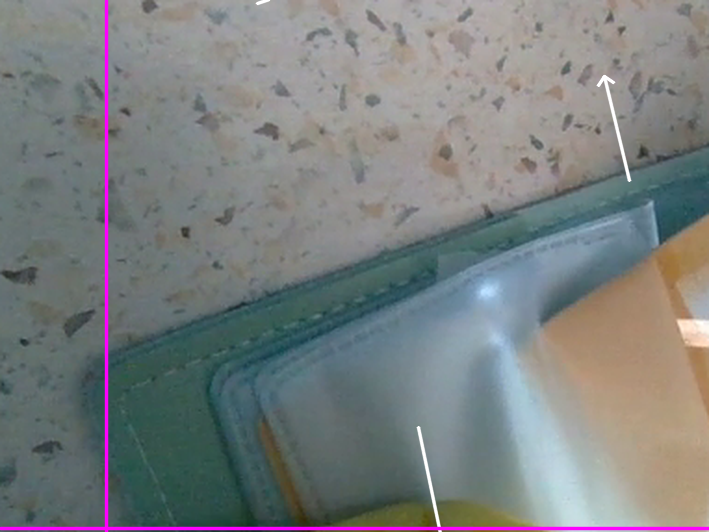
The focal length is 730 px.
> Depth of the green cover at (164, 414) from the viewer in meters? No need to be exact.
0.08
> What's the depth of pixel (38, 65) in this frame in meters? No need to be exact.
0.08
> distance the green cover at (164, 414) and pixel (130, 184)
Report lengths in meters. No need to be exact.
0.03
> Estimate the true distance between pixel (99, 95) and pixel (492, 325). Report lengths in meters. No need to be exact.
0.05
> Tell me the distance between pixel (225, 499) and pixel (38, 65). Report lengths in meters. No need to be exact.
0.05
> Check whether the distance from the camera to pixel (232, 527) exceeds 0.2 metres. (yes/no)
no
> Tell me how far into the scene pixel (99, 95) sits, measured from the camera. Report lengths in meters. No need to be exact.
0.08
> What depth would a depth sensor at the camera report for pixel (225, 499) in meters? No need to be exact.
0.09
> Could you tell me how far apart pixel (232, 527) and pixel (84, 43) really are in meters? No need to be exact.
0.06
